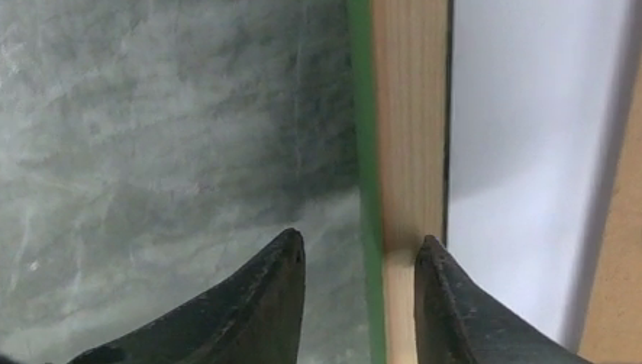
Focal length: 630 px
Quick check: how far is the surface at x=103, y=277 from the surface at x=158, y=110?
approx. 1.9 in
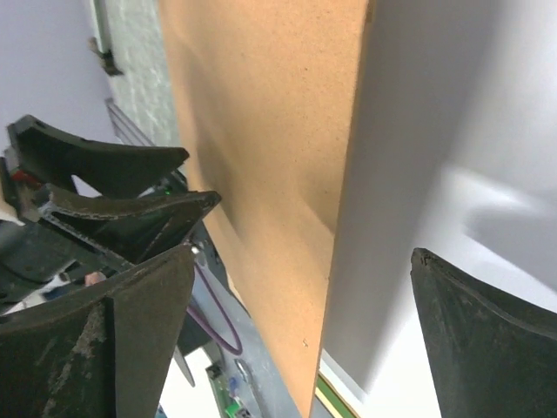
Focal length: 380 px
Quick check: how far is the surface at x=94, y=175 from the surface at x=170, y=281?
approx. 9.0 in
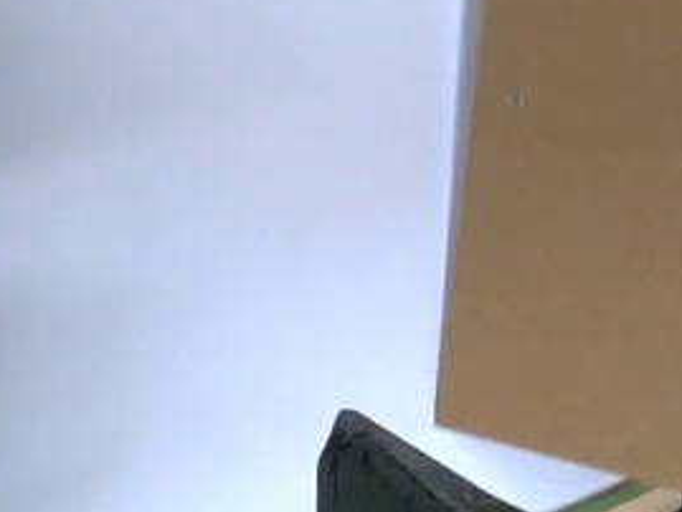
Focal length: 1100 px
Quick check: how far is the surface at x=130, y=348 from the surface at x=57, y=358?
approx. 0.9 in
